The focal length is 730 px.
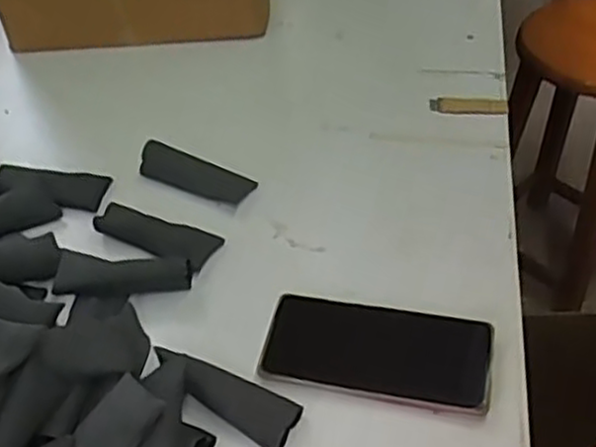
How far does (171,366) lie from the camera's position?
0.500 m

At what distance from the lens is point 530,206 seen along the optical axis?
5.392 ft

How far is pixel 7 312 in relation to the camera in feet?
1.614

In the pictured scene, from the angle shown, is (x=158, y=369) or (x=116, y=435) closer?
(x=116, y=435)

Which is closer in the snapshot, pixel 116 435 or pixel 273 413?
pixel 116 435

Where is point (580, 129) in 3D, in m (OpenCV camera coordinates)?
(0.552, -0.184, 1.420)

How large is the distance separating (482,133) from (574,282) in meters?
0.883

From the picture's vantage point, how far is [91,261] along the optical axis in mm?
584

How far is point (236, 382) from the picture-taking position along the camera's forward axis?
19.90 inches

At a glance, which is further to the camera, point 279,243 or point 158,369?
point 279,243

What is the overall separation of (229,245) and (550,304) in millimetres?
1020

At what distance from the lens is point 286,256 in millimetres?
606

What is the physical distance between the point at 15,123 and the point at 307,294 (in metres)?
0.395

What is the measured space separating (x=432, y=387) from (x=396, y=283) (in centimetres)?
10.1

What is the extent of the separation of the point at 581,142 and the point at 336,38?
0.787m

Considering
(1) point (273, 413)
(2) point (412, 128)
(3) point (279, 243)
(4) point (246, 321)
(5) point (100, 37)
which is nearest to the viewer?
(1) point (273, 413)

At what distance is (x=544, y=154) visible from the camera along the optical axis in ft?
4.952

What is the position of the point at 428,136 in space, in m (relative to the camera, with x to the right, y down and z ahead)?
(0.129, -0.086, 0.725)

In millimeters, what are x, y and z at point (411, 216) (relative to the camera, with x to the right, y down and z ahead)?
(102, -7, 654)

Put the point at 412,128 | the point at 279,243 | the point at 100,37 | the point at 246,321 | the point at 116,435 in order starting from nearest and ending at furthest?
1. the point at 116,435
2. the point at 246,321
3. the point at 279,243
4. the point at 412,128
5. the point at 100,37

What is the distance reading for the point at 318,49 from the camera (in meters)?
0.872

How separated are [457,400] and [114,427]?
227 mm

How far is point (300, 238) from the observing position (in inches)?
24.61
